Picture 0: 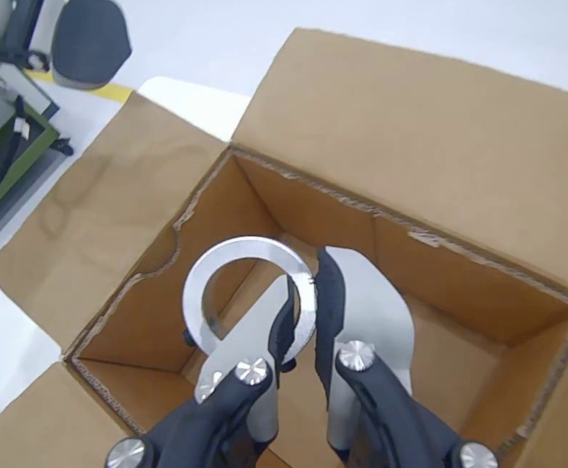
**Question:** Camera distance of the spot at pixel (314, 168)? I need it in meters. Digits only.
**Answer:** 0.274

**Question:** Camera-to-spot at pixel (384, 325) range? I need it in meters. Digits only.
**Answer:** 0.098

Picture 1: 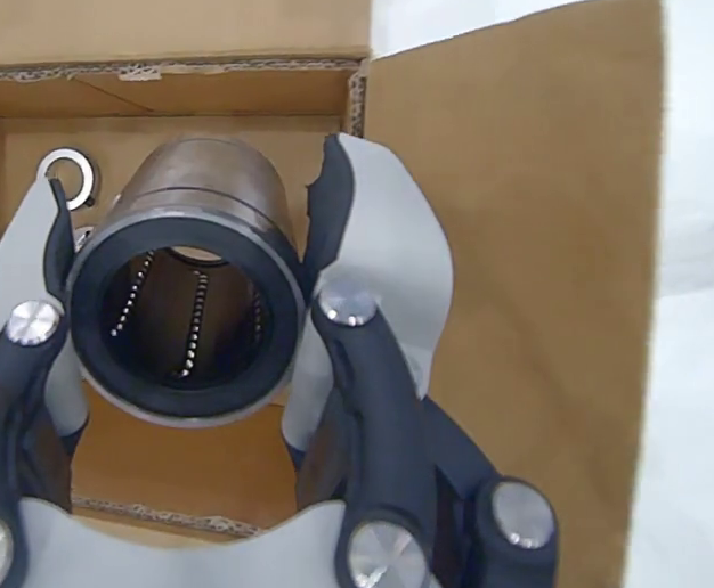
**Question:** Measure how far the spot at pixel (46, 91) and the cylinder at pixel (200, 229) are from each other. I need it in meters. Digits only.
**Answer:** 0.259

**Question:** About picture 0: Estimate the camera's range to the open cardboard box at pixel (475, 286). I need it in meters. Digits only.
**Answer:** 0.250

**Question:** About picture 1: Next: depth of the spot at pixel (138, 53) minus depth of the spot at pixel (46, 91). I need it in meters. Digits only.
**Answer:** -0.049

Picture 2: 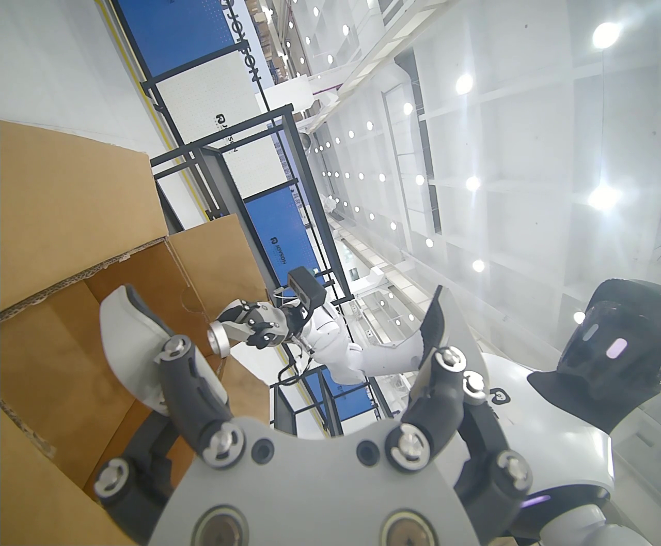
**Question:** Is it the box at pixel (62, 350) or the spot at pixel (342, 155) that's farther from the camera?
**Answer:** spot at pixel (342, 155)

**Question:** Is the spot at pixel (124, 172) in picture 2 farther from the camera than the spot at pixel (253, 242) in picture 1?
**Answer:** Yes

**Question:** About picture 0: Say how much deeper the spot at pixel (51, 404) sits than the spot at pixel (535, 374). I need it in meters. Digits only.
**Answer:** 0.054

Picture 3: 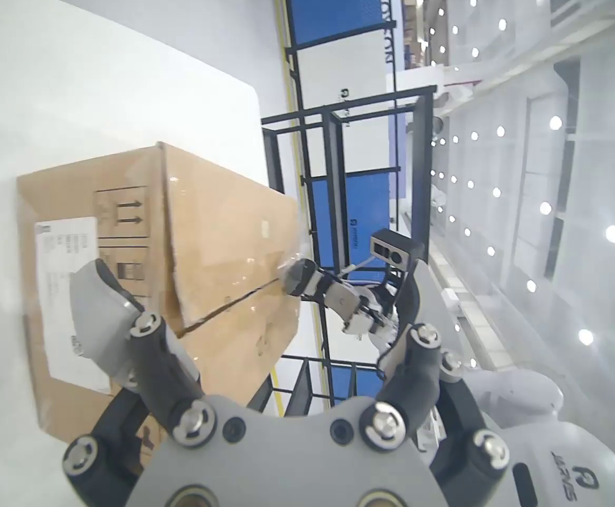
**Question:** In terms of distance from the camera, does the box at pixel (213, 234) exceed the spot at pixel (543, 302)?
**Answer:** No

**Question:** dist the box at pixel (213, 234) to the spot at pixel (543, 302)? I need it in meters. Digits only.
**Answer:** 6.482

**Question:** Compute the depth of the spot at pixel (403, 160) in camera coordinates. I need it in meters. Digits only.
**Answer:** 2.702

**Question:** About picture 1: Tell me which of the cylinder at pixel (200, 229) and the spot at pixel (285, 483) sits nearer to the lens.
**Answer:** cylinder at pixel (200, 229)

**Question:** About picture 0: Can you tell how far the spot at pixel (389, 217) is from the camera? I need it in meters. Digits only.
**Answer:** 0.246

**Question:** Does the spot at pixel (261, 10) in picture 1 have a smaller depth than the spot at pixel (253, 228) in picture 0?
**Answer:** Yes

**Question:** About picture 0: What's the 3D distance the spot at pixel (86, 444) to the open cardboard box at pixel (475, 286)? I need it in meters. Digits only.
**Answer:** 0.304

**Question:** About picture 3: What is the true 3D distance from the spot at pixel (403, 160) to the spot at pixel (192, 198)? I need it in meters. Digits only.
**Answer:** 2.912

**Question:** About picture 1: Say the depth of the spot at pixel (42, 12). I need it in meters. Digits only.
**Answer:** 0.215

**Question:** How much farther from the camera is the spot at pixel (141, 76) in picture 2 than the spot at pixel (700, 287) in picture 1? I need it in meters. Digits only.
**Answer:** 1.902

